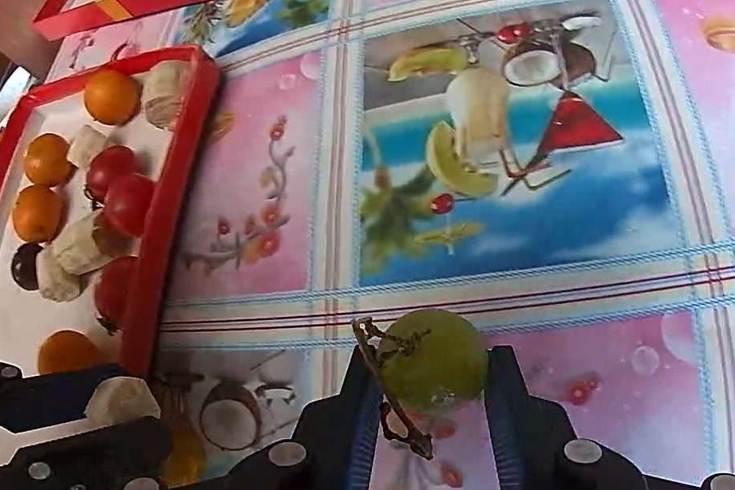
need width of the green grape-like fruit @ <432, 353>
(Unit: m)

approximately 0.024 meters

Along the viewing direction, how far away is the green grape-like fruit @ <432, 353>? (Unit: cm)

approximately 10.4 centimeters

